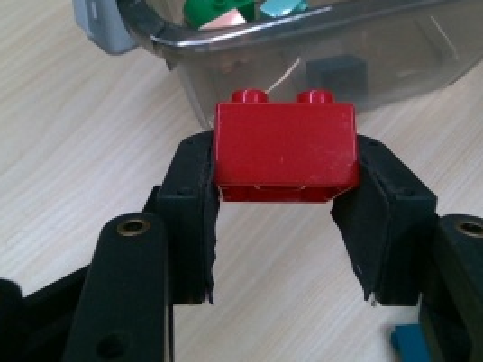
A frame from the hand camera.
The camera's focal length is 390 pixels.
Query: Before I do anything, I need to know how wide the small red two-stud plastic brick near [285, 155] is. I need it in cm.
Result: approx. 3.3 centimetres
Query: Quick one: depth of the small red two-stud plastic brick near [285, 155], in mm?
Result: approx. 91 millimetres
